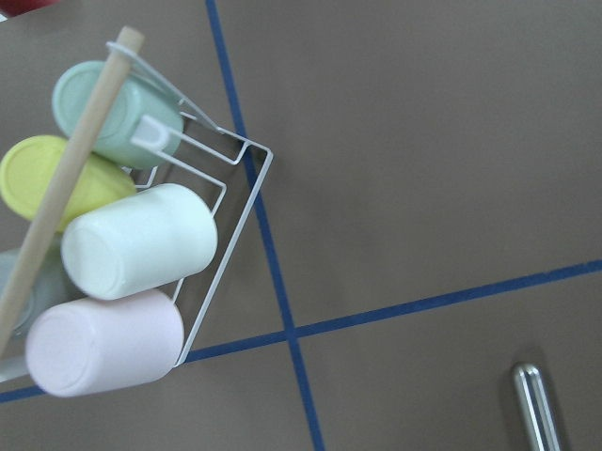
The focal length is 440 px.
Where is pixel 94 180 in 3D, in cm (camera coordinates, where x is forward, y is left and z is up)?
(28.5, 13.5, 3.1)

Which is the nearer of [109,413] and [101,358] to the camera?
[101,358]

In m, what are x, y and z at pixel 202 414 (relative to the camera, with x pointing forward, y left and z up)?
(0.415, 0.094, -0.178)

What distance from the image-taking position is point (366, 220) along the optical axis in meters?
0.41

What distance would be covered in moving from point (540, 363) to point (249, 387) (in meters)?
0.26

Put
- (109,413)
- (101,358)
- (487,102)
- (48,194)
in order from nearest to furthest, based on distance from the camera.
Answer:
1. (48,194)
2. (101,358)
3. (487,102)
4. (109,413)

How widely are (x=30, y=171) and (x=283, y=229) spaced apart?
212mm

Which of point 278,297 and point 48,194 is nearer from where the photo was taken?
point 48,194

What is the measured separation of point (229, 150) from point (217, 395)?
235 millimetres

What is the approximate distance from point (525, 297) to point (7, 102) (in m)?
0.56

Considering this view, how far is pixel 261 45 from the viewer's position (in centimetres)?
43.6

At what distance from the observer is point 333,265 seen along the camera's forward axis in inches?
16.10

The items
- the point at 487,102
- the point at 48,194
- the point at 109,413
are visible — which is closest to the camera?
the point at 48,194

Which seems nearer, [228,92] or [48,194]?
[48,194]

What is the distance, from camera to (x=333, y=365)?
40.2cm

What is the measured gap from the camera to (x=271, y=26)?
1.432 ft

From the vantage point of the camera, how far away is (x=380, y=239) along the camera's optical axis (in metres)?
0.41

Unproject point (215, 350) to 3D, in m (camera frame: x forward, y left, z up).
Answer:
(0.418, 0.082, -0.118)

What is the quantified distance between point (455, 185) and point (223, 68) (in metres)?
0.25

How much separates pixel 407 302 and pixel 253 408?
17.4 cm

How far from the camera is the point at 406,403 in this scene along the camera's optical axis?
0.39 m

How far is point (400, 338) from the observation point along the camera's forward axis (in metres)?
0.40

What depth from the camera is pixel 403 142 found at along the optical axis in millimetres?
409
